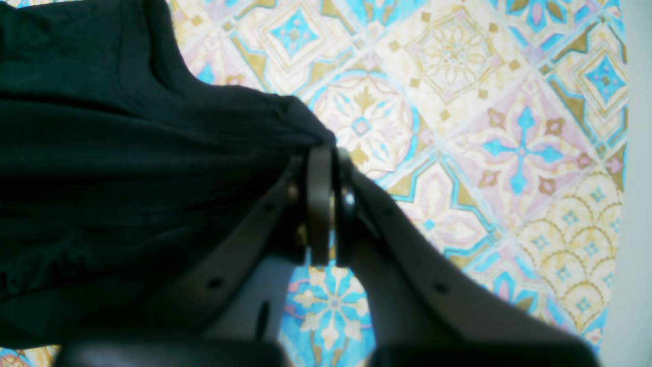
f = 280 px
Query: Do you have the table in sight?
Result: yes
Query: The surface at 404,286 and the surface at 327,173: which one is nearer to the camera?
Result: the surface at 404,286
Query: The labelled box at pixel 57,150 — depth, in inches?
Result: can't see any labelled box
